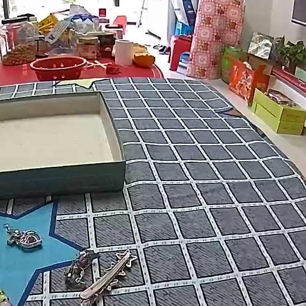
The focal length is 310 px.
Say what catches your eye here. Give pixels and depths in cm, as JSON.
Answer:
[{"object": "shallow box", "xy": [3, 185], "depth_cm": 27.7}, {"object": "checked tablecloth", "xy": [194, 236], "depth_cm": 27.6}]

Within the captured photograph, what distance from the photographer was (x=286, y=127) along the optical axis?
192.9 cm

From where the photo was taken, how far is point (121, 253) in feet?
0.81

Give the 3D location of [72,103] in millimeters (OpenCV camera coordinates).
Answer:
(-121, -79, 468)

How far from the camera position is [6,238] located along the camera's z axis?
0.24 m

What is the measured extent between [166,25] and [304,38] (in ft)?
5.68

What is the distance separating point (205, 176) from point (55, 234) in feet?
0.62

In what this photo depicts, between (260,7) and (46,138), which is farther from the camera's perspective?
(260,7)

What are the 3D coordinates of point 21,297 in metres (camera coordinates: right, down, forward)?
(-0.096, 0.105, 0.195)

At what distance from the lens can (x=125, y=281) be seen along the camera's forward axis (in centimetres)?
22.2

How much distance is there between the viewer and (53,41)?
4.404 ft

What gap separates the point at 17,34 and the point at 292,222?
153.4cm

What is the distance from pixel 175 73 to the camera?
9.108 ft

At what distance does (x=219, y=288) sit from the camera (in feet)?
0.75

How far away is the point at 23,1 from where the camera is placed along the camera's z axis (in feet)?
13.58

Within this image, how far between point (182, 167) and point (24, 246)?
0.21 m

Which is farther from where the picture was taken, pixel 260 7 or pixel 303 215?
pixel 260 7

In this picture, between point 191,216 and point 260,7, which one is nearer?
point 191,216
